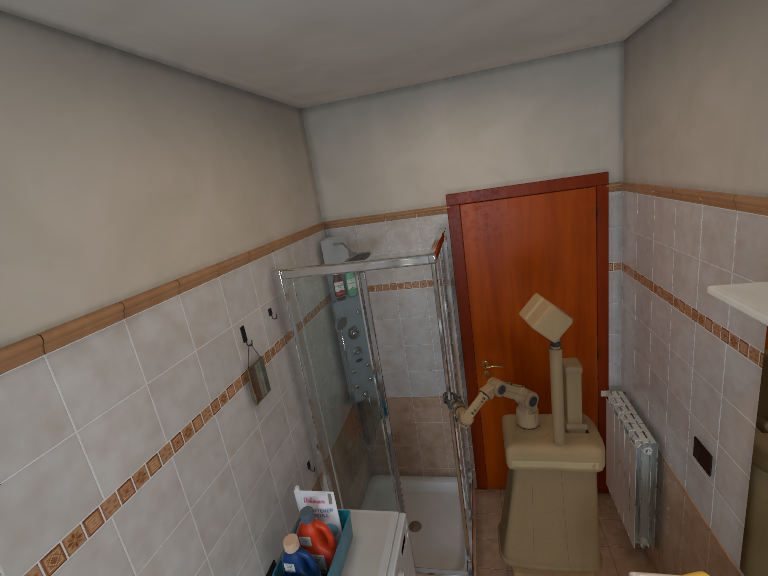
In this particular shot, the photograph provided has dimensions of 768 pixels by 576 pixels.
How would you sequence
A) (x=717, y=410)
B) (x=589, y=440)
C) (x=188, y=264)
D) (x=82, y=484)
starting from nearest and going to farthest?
1. (x=82, y=484)
2. (x=188, y=264)
3. (x=717, y=410)
4. (x=589, y=440)

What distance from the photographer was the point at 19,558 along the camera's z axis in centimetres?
82.0

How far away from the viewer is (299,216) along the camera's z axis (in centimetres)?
228.1

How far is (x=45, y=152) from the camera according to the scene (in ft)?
3.096

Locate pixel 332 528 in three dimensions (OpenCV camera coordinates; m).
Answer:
(-0.213, 0.994, 1.641)

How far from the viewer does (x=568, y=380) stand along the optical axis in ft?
6.068

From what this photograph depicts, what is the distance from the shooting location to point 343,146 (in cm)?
244.2

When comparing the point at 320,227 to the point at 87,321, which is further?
the point at 320,227

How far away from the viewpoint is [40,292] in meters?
0.906

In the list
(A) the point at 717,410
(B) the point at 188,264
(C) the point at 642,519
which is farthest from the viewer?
(C) the point at 642,519

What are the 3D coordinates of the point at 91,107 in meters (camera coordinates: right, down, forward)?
(-0.789, -0.487, 1.070)

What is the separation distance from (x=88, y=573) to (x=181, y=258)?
0.878m

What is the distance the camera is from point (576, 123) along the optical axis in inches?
84.81

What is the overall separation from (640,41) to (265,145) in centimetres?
182.5

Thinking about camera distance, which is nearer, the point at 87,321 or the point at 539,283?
the point at 87,321

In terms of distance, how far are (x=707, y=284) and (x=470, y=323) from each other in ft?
4.321

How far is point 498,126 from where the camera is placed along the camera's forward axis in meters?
2.236

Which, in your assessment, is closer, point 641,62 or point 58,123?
point 58,123

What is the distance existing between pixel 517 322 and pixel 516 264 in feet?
1.246

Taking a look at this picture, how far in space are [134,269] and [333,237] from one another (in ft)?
4.915

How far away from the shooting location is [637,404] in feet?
7.418

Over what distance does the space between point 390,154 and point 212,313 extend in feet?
4.789

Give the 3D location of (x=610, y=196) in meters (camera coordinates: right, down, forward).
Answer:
(1.267, -0.512, 2.221)
